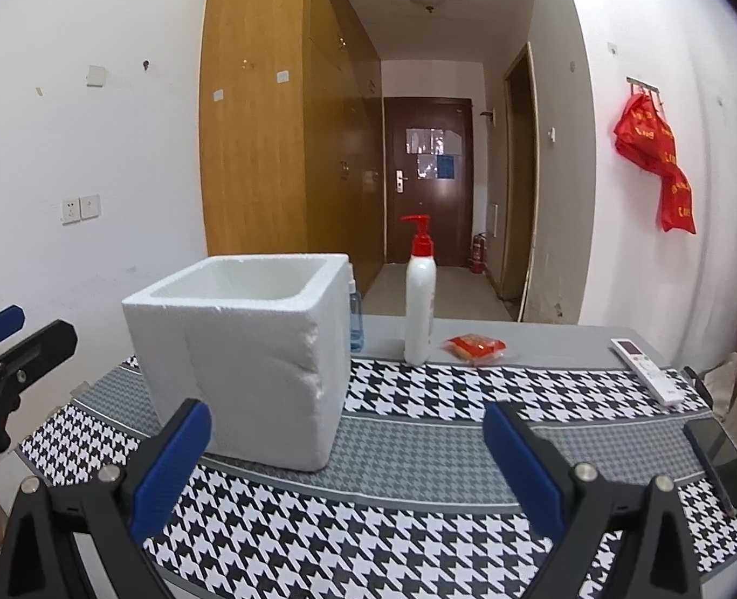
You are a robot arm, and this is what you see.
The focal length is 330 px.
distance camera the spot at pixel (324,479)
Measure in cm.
About 26.0 cm
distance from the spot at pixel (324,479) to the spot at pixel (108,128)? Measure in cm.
About 137.6 cm
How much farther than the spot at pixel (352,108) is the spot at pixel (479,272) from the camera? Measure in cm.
About 156.7 cm
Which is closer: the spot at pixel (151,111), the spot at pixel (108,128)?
The spot at pixel (108,128)
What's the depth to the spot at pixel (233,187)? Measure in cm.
About 146.5 cm
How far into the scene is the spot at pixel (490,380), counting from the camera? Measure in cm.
About 40.5 cm
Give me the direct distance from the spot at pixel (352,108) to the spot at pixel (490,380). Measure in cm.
About 226.7 cm
